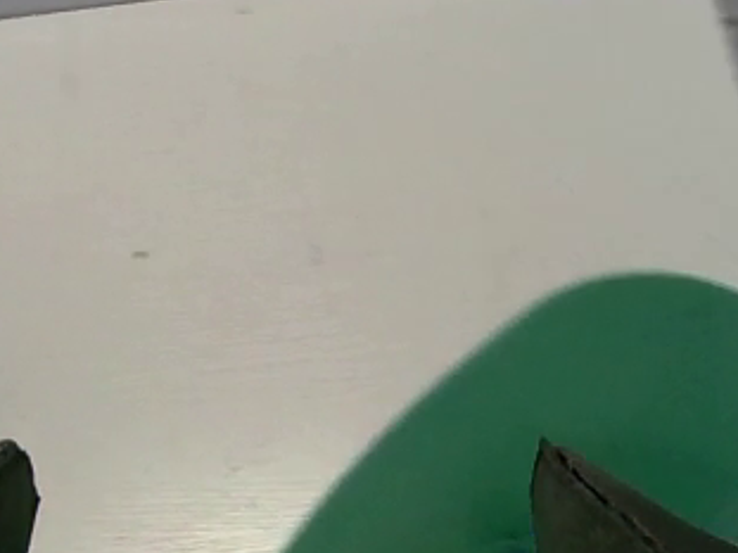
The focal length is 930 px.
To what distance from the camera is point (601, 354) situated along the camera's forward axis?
287 mm

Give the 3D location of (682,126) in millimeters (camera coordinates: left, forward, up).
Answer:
(-196, 603, 92)

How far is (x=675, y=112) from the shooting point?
60.9 centimetres

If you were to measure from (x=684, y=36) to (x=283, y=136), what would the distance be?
273 mm

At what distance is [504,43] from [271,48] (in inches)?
6.27

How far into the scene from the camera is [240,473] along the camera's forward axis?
20.06 inches

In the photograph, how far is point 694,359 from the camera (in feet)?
0.95

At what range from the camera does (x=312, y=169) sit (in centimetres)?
60.8

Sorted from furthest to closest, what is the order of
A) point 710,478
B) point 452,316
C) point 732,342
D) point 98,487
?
point 452,316 > point 98,487 > point 710,478 > point 732,342

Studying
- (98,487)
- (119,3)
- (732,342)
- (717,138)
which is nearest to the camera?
(732,342)

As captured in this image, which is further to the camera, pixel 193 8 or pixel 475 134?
pixel 193 8

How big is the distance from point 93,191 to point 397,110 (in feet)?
0.68

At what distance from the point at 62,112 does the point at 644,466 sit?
18.64 inches

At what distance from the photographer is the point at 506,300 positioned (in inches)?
21.71

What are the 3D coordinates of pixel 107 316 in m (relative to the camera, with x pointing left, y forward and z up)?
(0.161, 0.565, -0.025)

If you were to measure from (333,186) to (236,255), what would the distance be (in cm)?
7.7

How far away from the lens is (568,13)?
2.155ft

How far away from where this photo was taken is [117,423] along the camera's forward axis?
53.0 centimetres

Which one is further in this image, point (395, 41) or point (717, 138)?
point (395, 41)

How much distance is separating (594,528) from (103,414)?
46.0 cm

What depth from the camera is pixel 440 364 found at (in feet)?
1.75

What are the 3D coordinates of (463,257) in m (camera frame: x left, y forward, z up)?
(-0.056, 0.567, 0.010)

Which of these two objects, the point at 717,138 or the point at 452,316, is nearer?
the point at 452,316
